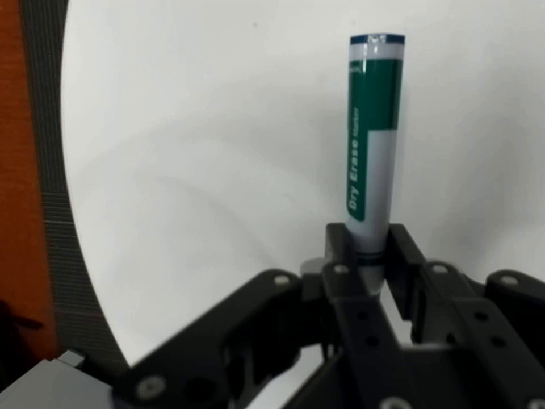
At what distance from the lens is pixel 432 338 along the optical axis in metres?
0.113

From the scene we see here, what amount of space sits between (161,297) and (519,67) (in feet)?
0.751

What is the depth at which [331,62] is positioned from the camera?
20.7cm

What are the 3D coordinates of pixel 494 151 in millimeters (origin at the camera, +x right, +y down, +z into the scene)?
(109, -26, 200)

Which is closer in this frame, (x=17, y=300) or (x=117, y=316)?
(x=117, y=316)

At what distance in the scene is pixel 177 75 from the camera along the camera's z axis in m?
0.226

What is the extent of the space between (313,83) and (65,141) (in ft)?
0.485

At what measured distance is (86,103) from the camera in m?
0.240

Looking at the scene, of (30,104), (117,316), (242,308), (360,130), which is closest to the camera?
(242,308)

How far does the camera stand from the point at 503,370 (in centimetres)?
7.6

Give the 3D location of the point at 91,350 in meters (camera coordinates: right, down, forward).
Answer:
(-0.514, 0.416, 1.204)

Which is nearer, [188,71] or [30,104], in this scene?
[188,71]

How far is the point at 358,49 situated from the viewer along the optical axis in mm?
133

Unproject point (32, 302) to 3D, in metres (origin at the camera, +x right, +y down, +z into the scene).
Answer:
(-0.686, 0.280, 1.220)

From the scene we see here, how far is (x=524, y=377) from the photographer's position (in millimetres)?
74

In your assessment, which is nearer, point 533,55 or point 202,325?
point 202,325

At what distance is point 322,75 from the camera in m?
0.210

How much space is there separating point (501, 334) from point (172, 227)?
19.1 cm

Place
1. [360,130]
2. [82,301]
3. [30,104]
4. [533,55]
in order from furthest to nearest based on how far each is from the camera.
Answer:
[82,301] > [30,104] > [533,55] > [360,130]

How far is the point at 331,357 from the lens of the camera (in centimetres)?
9.4

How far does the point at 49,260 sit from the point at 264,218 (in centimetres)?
113.7

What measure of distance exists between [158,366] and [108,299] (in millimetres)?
194

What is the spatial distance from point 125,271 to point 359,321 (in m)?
0.198
